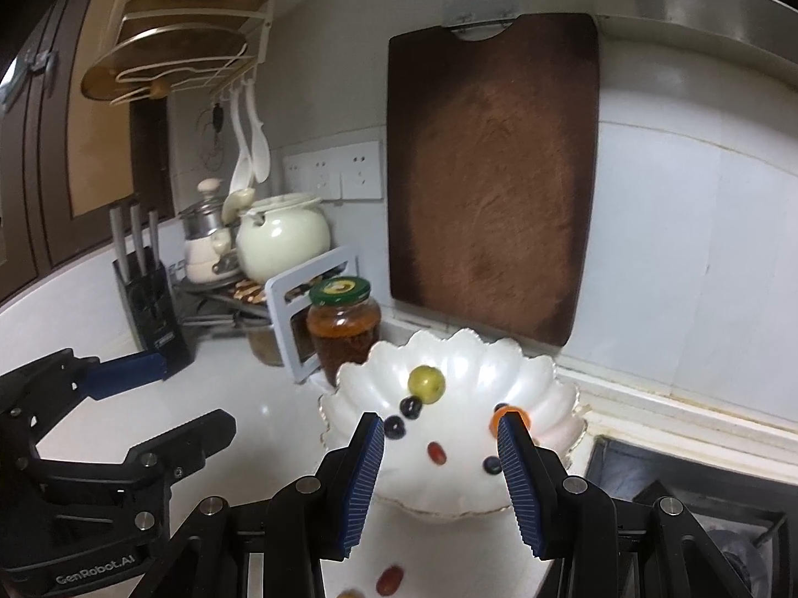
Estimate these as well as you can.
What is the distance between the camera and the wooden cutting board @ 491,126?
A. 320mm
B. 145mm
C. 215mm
A. 320mm
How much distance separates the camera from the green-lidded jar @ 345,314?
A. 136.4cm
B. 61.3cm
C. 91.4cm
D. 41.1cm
D. 41.1cm
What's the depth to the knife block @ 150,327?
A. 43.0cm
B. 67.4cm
A. 43.0cm
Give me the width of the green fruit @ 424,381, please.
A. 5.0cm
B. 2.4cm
A. 5.0cm
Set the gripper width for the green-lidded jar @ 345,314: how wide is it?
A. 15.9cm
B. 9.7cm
B. 9.7cm
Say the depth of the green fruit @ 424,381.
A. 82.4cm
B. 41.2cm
B. 41.2cm
